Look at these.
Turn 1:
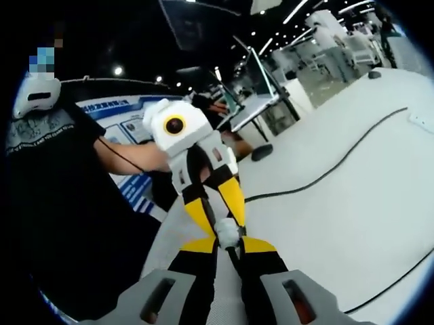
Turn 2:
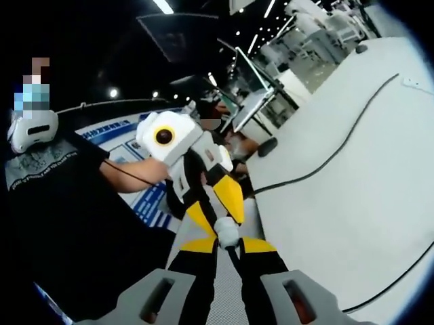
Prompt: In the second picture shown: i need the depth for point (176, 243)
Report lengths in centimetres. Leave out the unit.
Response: 26.0

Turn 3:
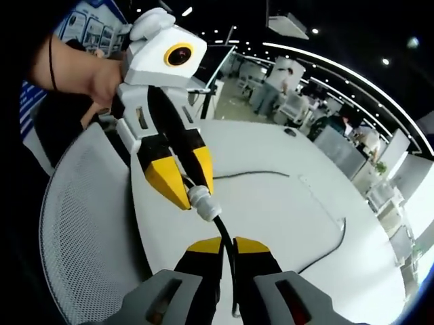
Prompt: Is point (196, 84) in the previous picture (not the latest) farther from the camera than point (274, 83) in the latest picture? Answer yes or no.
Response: No.

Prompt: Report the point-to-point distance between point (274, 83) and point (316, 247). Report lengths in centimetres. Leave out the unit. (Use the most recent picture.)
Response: 351.7

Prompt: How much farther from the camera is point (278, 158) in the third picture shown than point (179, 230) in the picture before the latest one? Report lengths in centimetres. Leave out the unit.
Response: 31.6

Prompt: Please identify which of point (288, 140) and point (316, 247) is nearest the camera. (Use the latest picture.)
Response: point (316, 247)

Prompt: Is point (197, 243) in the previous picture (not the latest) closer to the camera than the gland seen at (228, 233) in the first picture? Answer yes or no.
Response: Yes.

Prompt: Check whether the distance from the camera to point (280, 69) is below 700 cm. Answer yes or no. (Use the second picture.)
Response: Yes.

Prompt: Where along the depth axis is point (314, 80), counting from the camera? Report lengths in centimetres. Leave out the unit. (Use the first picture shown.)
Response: 320.7

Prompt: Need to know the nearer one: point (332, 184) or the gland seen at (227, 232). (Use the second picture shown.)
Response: gland seen at (227, 232)

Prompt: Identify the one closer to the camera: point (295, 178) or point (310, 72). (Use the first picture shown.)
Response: point (295, 178)

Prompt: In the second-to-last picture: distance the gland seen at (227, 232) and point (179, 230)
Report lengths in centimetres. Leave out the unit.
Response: 21.6

